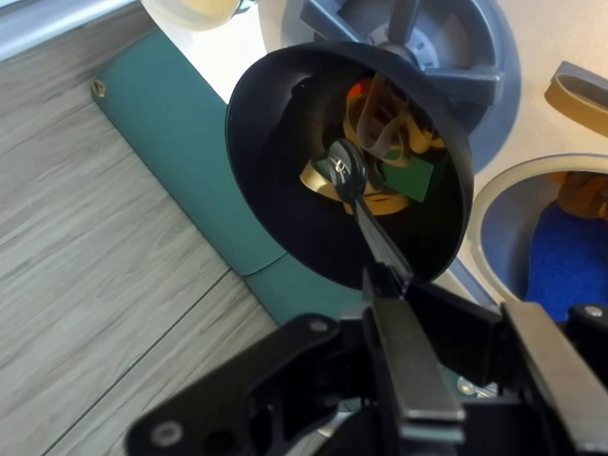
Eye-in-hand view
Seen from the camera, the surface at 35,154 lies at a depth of 134.3 cm.
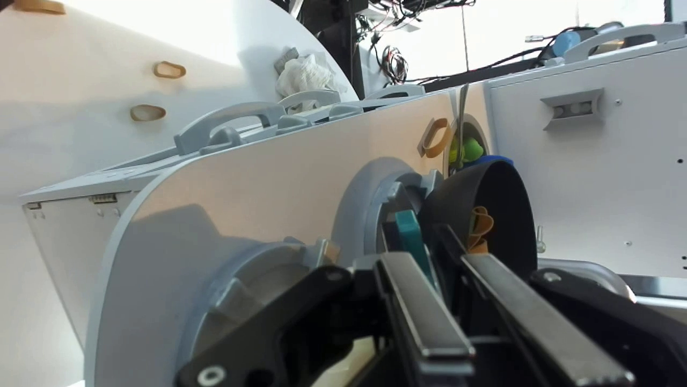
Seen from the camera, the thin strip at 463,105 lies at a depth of 47.5 cm.
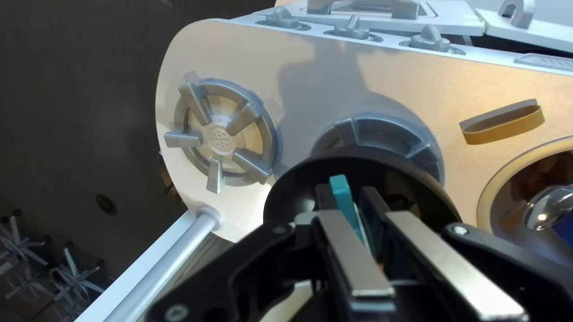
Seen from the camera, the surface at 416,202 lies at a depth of 24.6 cm.
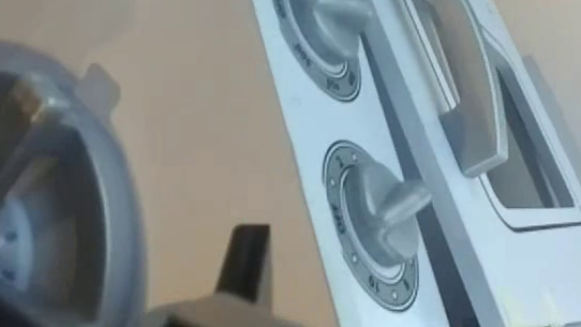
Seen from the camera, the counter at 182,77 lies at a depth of 24.2 cm.
